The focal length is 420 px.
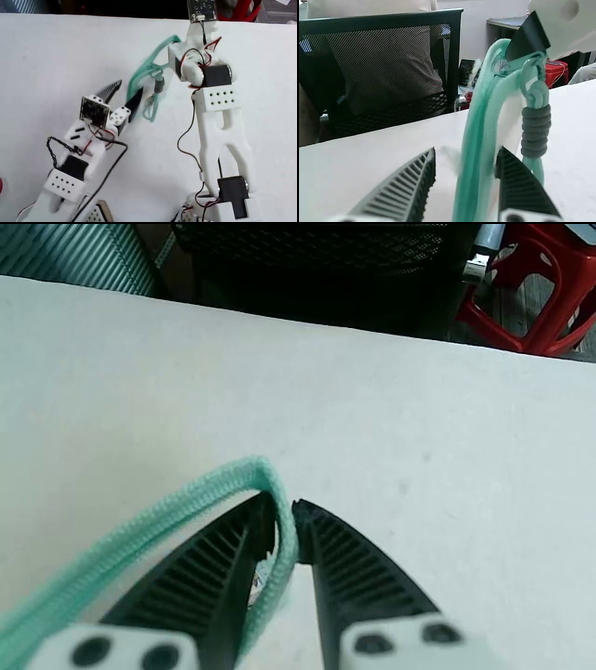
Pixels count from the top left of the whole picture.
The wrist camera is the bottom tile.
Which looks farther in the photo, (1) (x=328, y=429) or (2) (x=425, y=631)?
(1) (x=328, y=429)

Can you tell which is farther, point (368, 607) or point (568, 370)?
point (568, 370)

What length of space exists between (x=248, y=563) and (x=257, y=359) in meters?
0.221

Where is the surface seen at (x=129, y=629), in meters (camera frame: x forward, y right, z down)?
(0.083, -0.032, 0.037)

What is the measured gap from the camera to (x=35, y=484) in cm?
29.8

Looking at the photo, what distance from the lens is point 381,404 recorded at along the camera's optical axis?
11.90 inches

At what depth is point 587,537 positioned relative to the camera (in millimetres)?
276

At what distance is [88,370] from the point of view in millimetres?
320

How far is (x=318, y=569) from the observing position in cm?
10.6

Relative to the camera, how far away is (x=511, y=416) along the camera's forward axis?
0.296 m

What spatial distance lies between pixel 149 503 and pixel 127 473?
28 mm

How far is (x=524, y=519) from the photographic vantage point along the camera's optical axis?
28.0 cm

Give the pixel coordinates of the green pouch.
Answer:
[185,513]

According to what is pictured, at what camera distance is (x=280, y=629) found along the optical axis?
10.61 inches

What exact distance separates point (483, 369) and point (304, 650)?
22.8cm

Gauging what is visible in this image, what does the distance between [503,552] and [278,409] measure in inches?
7.01

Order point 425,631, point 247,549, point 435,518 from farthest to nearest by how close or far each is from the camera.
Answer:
point 435,518
point 247,549
point 425,631

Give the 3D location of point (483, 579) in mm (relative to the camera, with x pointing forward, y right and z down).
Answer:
(272, 122, 89)
